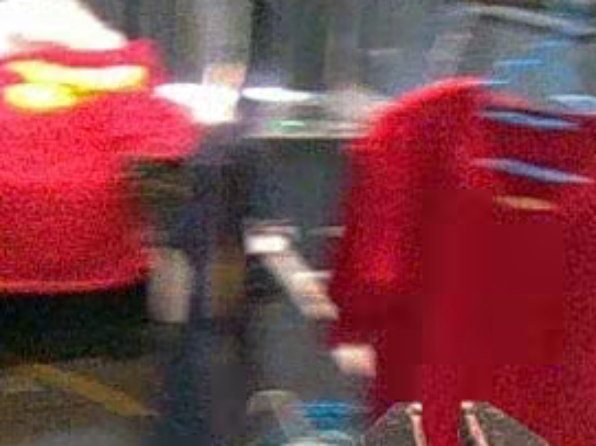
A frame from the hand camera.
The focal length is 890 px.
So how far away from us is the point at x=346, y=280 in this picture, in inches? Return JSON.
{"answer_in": 34.8}

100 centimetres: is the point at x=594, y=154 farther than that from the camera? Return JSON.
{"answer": false}

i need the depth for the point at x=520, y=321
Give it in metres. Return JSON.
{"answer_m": 0.842}

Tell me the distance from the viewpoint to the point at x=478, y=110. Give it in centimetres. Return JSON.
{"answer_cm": 81.7}

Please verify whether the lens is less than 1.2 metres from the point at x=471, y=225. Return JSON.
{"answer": true}

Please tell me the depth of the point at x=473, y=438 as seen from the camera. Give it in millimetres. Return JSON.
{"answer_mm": 95}

